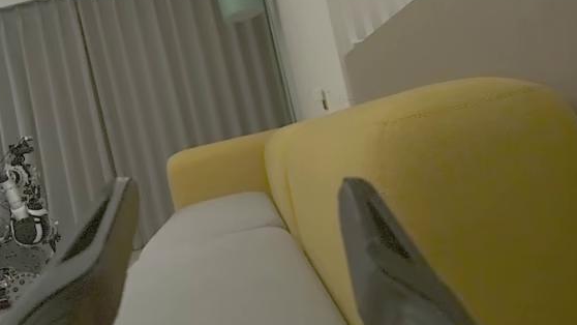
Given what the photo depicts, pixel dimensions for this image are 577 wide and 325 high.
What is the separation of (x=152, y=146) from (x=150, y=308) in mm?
2918

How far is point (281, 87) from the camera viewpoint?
3875 mm

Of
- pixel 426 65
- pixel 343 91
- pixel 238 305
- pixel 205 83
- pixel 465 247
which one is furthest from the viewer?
pixel 205 83

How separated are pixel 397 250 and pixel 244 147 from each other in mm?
2886

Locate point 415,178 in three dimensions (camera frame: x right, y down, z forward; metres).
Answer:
(0.152, 0.019, 0.637)

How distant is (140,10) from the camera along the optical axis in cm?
377.0

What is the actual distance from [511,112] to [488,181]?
0.092m

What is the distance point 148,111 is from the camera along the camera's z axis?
12.462 ft

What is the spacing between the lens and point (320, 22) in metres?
2.151

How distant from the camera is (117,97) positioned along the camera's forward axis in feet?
12.378

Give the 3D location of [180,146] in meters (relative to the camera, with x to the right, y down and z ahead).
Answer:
(-0.821, -0.122, 3.829)

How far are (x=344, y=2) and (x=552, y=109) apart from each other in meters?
1.404

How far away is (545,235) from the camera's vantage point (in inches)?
25.23

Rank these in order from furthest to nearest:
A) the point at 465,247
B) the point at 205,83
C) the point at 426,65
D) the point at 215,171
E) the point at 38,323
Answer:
the point at 205,83 → the point at 215,171 → the point at 426,65 → the point at 465,247 → the point at 38,323

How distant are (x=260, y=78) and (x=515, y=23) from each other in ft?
10.291

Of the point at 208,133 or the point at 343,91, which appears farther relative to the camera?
the point at 208,133

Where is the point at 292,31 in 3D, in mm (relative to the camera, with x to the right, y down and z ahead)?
(21, -759, 2958)

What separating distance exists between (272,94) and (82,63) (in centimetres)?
147.4

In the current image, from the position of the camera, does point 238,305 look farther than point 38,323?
Yes

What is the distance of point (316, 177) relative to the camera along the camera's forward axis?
1024 millimetres

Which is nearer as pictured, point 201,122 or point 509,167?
point 509,167

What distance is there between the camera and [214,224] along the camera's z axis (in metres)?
2.007

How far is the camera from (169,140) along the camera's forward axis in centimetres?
382.0
